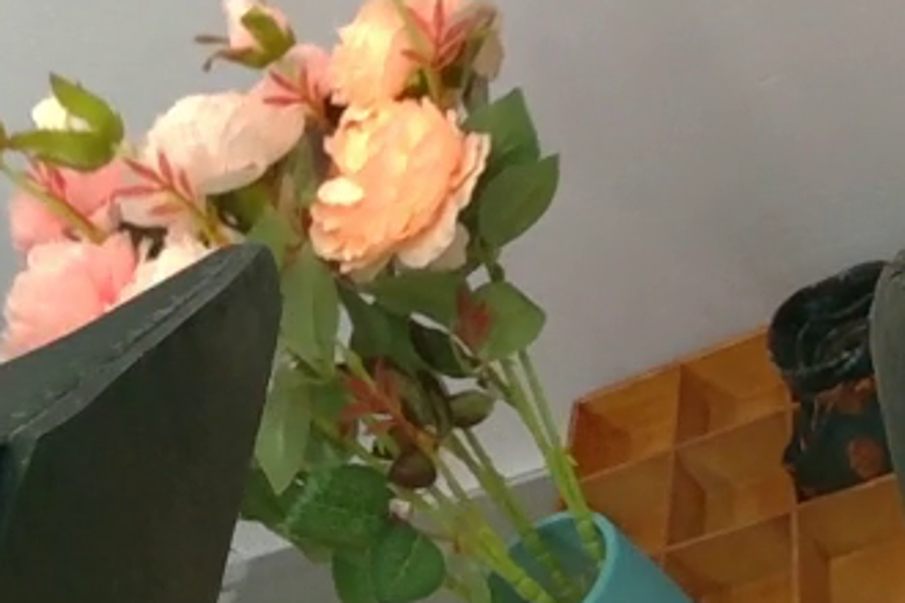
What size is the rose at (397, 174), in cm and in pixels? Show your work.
Actual span ≈ 6.5 cm
Edges: (365, 272), (423, 100)
Apparent span = √((423 - 365)² + (272 - 100)²) = 182 px
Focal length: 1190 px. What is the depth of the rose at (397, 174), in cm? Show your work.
Depth = focal length · actual span / apparent span = 1190 · 6.5 / 182 = 42.5 cm
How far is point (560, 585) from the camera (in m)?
0.498
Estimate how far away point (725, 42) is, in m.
0.724
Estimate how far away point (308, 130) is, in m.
0.457
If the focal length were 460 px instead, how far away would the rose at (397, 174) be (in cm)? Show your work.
Depth = focal length · actual span / apparent span = 460 · 6.5 / 182 = 16.4 cm
